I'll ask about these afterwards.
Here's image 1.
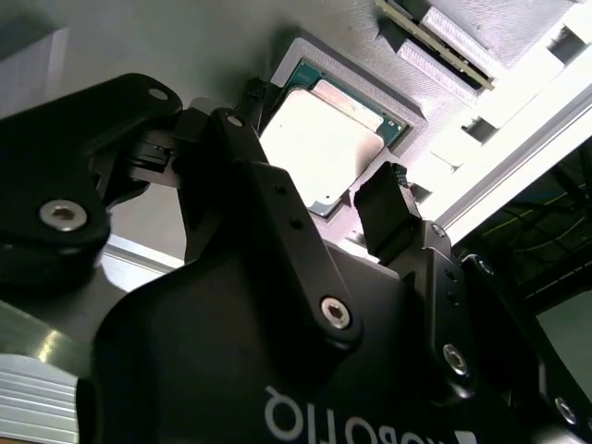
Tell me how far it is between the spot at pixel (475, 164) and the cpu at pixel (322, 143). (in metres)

Around 0.078 m

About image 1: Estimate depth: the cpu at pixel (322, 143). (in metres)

Around 0.144 m

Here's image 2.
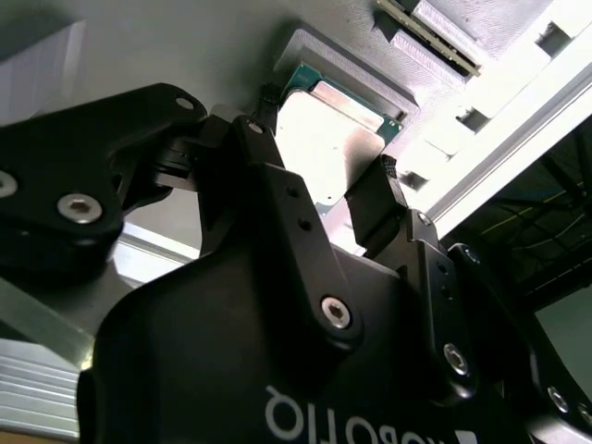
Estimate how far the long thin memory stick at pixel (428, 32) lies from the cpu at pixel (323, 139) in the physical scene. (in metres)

Around 0.053 m

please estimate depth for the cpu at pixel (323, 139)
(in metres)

Around 0.149 m

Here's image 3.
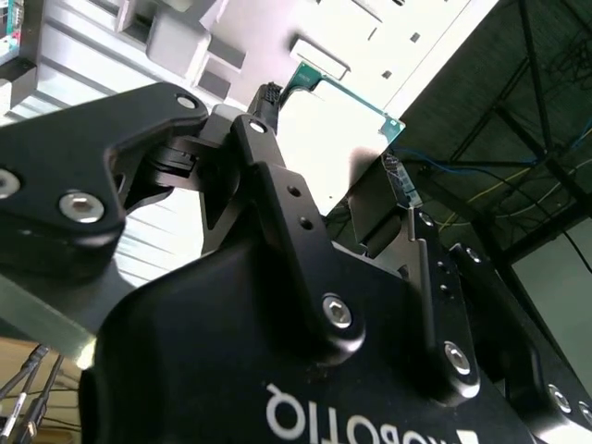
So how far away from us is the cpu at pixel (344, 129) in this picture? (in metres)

Around 0.148 m

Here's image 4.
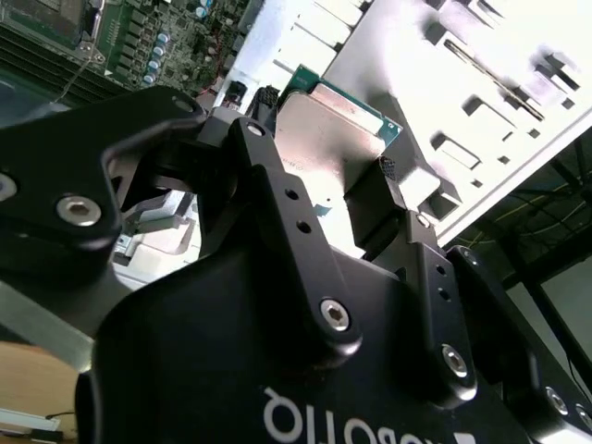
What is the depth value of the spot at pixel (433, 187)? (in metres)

Around 0.270 m

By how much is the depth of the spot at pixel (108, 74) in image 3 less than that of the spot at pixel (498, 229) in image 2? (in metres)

0.940 m

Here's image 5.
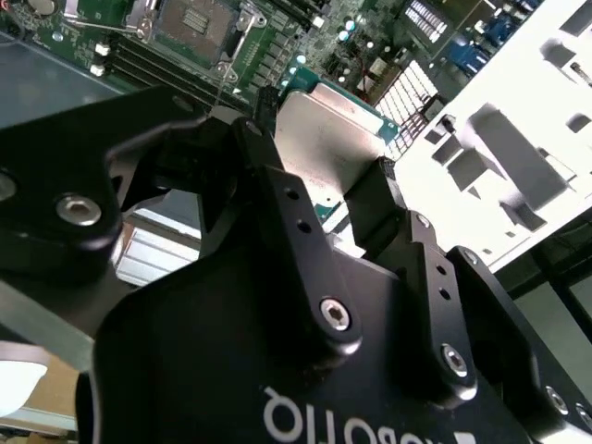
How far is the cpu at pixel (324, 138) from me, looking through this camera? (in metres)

Around 0.149 m

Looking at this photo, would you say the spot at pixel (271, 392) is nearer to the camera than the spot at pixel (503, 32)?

Yes

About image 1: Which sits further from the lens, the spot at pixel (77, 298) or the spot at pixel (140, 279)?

The spot at pixel (140, 279)

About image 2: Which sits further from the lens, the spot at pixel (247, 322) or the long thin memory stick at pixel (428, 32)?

The long thin memory stick at pixel (428, 32)

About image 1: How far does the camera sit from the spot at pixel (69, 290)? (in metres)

Around 0.063 m

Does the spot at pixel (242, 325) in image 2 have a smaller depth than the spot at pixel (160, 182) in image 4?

Yes

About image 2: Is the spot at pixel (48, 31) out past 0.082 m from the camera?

Yes

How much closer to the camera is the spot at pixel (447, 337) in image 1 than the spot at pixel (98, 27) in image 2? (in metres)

0.055 m

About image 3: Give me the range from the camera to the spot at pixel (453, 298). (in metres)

Around 0.095 m

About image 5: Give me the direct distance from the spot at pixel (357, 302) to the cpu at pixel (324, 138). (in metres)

Around 0.082 m

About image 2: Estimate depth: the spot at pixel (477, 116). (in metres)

Around 0.166 m

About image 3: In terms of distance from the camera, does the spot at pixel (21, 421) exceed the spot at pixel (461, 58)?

No

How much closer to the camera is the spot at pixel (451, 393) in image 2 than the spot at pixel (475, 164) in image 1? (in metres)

0.098 m

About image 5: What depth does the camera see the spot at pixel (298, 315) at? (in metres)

Around 0.066 m

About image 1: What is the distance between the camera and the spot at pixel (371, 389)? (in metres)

Around 0.070 m

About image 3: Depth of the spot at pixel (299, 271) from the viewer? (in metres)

Around 0.072 m

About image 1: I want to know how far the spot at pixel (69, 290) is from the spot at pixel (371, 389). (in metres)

Around 0.058 m

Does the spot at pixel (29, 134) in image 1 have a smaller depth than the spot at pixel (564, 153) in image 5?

Yes

